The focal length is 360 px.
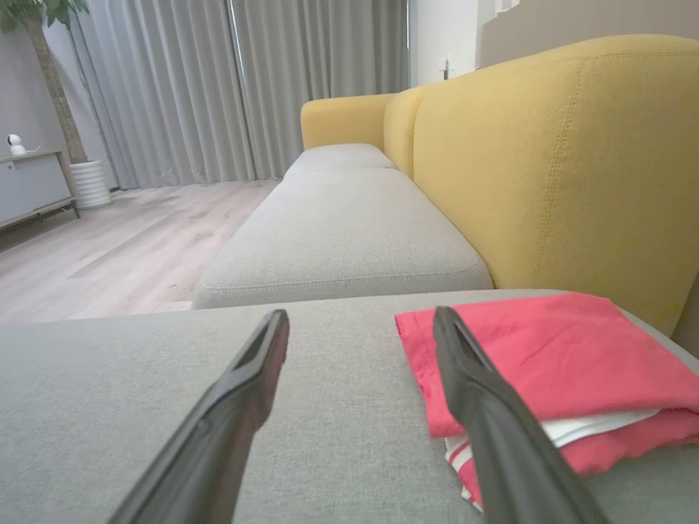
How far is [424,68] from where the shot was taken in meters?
2.67

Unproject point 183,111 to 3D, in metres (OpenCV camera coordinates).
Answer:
(-1.576, -1.427, 3.531)

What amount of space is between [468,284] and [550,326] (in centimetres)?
35.7

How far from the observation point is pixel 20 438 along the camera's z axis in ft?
0.88

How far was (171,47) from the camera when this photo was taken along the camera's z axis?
3316 mm

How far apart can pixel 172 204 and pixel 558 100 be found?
9.935 ft

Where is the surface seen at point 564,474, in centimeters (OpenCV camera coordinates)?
(3.6, 3.6, 5.6)

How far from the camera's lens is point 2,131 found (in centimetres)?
245.7

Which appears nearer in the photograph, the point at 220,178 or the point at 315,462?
the point at 315,462

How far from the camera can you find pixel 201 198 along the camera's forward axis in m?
3.06

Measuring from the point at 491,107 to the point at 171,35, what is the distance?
11.827 ft

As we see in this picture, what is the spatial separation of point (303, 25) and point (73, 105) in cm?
212.8

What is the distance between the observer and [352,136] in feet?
9.05

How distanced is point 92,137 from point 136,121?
421 mm

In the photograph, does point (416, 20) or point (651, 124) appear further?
point (416, 20)

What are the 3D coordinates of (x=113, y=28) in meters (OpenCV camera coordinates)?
(-2.074, -2.049, 3.246)

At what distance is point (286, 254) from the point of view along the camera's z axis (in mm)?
683

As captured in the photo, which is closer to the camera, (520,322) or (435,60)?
(520,322)

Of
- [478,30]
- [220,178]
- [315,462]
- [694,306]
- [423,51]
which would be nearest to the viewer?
[315,462]

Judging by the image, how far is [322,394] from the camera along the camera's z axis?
0.961 ft

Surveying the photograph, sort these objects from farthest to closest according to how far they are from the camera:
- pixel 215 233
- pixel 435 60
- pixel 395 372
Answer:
pixel 435 60, pixel 215 233, pixel 395 372

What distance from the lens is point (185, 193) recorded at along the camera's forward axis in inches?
130.15

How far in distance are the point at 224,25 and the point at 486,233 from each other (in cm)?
352.1
